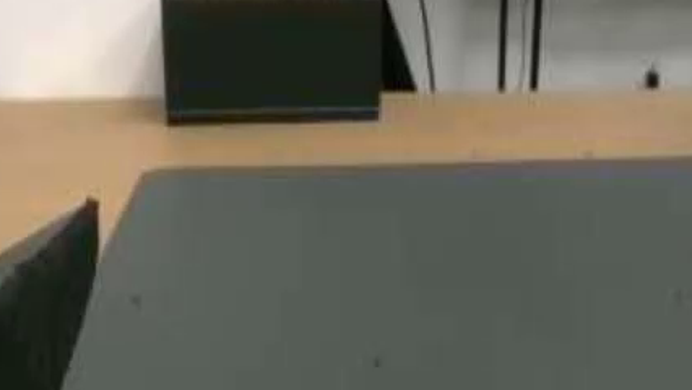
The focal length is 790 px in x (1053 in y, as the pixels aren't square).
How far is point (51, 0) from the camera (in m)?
0.829
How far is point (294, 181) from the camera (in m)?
0.590
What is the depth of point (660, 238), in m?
0.493
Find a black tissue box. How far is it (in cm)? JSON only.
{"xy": [250, 49], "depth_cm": 73.2}
